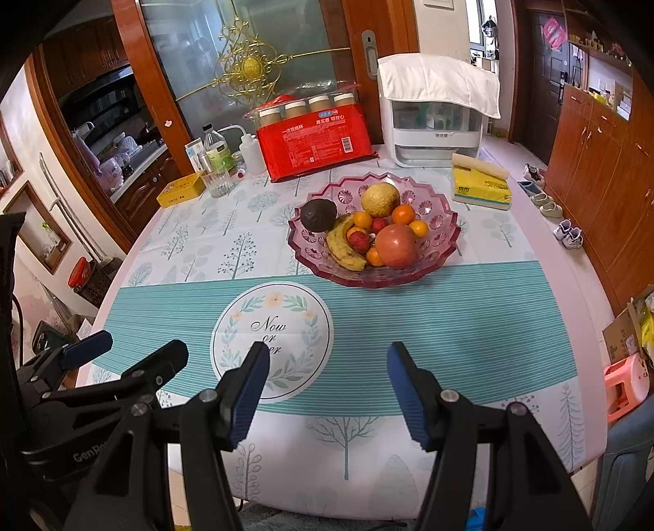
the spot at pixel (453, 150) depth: 52.4 cm
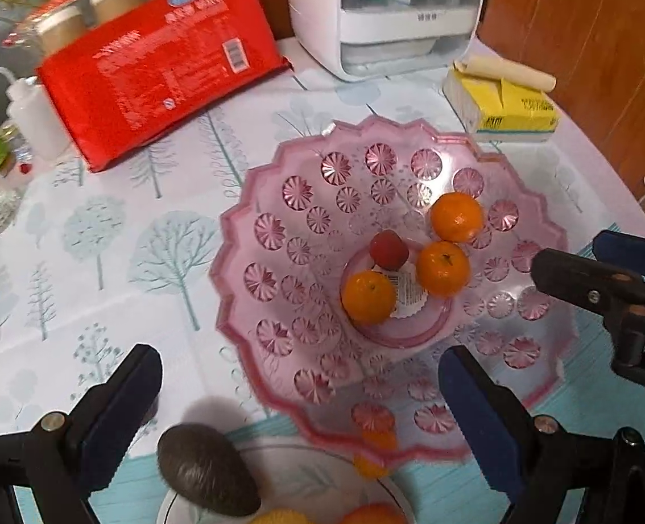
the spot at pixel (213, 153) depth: 36.8 cm
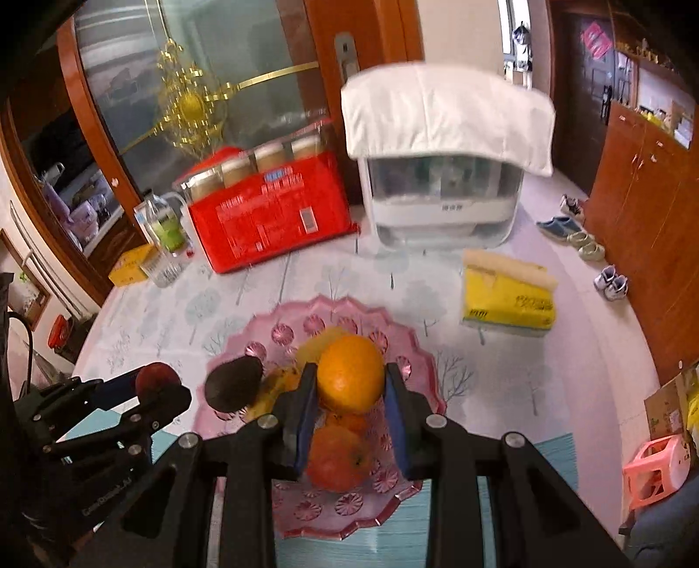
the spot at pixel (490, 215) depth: 35.6 cm
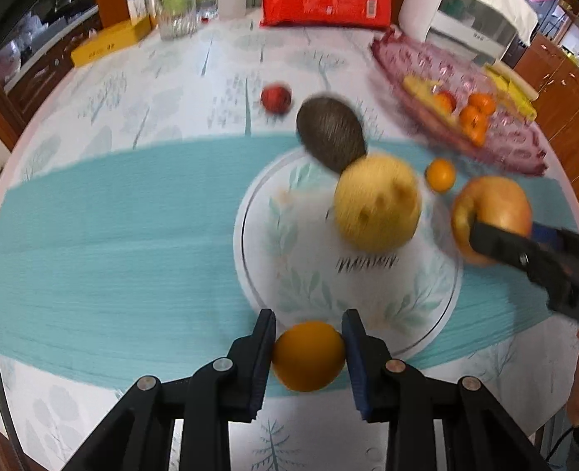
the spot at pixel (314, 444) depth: 13.5 cm
